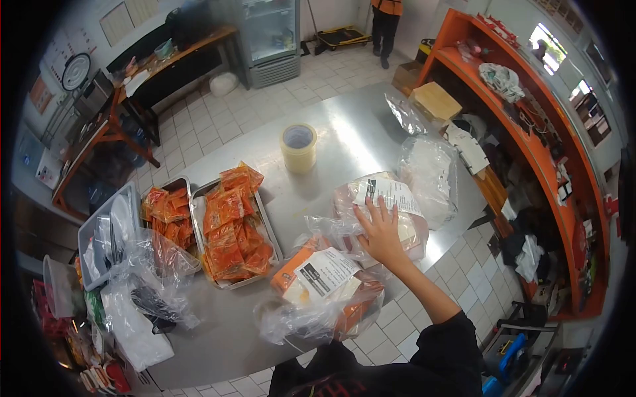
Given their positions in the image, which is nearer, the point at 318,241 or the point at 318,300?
the point at 318,300

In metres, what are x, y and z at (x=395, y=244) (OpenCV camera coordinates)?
(0.146, 0.102, 0.386)

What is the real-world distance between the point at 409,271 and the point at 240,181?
0.469m

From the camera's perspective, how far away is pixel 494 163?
1.370 m

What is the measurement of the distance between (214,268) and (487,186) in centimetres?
161.0

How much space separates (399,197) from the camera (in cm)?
47.3

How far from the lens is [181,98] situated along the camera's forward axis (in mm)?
1725

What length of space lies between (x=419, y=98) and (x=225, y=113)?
170.7 centimetres

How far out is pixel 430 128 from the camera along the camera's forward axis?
2.392 feet

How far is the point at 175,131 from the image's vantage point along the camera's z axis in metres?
1.628

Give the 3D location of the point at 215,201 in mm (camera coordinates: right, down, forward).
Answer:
(-301, 20, 513)

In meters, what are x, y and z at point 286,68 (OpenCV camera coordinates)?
(-0.364, -1.245, 1.726)

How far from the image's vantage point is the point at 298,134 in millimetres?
570

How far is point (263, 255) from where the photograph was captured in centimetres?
48.3

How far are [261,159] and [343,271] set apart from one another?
0.445 m

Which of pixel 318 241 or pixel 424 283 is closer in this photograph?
pixel 424 283

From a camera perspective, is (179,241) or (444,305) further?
(179,241)

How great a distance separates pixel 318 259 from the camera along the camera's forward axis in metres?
0.370

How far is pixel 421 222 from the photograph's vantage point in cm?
48.2

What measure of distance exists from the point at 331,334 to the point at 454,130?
150.1cm

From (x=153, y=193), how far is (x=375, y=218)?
2.249ft
